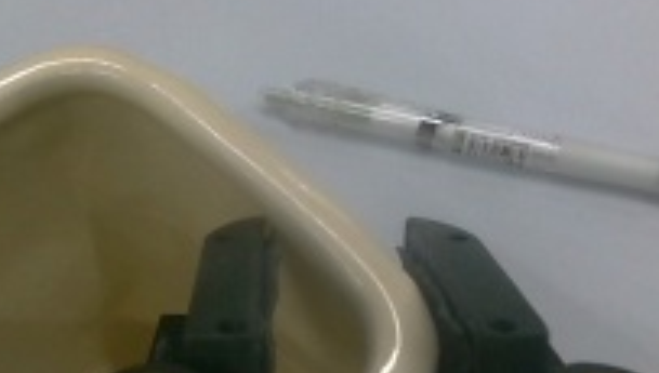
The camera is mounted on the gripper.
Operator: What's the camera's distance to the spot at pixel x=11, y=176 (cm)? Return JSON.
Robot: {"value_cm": 9.3}
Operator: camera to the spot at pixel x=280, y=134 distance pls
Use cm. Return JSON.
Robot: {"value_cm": 23.3}
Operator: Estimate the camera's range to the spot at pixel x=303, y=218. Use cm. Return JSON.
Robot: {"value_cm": 7.7}
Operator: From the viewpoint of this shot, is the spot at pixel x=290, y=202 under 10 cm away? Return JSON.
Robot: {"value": true}
